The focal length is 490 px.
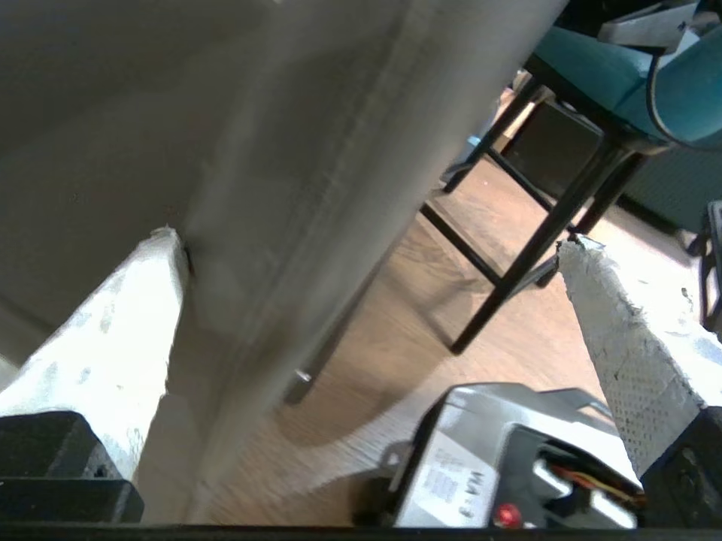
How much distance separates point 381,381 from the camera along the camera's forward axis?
94.5 centimetres

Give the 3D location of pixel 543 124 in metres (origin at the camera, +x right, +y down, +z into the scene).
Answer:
(0.537, -0.432, 1.476)

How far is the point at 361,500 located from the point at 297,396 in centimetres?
19.8

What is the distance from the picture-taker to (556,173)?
1.545 m

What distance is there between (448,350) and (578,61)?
0.605 meters

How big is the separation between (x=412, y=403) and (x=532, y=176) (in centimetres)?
94.3

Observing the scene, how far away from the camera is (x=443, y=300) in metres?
1.162

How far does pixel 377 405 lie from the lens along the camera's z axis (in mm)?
906

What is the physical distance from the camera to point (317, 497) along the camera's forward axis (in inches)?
29.68

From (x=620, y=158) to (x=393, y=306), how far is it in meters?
0.531

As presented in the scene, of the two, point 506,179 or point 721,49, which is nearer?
point 721,49

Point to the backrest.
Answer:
(227, 113)

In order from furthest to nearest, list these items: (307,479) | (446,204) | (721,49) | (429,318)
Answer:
(446,204) → (429,318) → (307,479) → (721,49)

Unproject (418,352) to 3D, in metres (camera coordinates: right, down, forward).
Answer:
(0.119, 0.173, 1.029)

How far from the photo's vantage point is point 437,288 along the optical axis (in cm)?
118.2

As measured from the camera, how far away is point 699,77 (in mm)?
619

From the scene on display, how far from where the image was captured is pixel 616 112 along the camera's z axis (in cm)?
68.5

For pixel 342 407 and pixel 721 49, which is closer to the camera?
pixel 721 49
